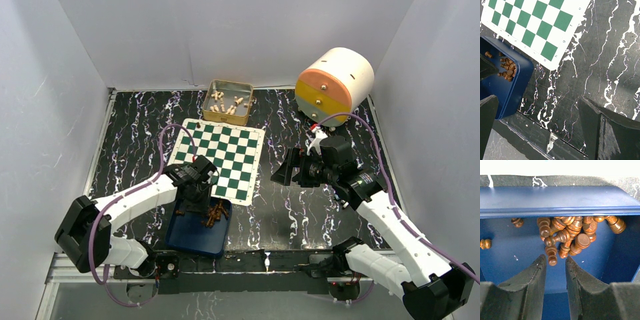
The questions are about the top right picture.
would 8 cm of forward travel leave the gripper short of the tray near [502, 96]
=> yes
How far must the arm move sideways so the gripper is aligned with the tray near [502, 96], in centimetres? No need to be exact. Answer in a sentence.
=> The lateral offset of the tray near [502, 96] from the gripper fingertips is 12 cm to the left.
